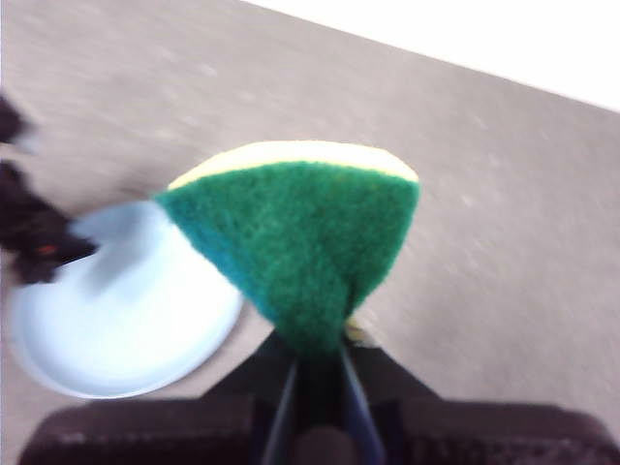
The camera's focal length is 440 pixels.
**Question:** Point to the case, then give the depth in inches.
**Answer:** I don't see the case anywhere in the frame.

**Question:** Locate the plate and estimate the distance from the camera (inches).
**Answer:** (117,320), 16.1 inches

